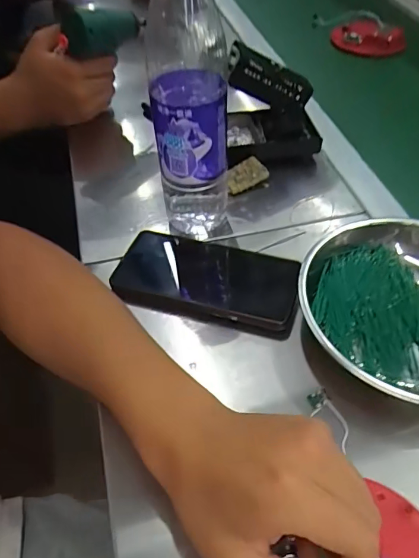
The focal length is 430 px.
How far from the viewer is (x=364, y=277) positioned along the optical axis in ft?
1.245

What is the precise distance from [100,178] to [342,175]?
1.117ft

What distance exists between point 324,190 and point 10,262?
37.8 cm

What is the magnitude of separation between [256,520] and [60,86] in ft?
1.833

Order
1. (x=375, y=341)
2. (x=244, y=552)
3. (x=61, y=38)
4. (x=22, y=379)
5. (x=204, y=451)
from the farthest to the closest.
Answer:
(x=22, y=379) → (x=61, y=38) → (x=375, y=341) → (x=204, y=451) → (x=244, y=552)

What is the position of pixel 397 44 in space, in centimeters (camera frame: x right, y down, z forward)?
(31.2, -38.2, 74.7)

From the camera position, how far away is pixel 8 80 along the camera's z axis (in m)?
0.569

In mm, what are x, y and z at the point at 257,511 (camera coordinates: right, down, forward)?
(22, 104, 178)

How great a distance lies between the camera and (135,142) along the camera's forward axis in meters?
0.644

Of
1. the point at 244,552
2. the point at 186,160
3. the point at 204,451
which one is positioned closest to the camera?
the point at 244,552

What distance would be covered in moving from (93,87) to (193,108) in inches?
11.10

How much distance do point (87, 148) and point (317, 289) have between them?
1.354 feet

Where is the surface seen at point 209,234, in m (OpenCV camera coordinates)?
(0.001, -0.044, 0.447)

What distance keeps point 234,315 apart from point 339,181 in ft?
0.912

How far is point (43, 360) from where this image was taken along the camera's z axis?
320mm

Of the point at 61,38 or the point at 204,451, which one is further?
the point at 61,38

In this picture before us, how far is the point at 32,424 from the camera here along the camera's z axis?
39.38 inches

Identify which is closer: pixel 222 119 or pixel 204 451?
pixel 204 451

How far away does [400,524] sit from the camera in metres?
0.248

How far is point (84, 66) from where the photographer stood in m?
0.551

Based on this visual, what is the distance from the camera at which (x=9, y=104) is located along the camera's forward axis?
59.3 cm

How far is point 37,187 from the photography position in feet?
2.088

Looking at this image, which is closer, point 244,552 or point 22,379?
point 244,552
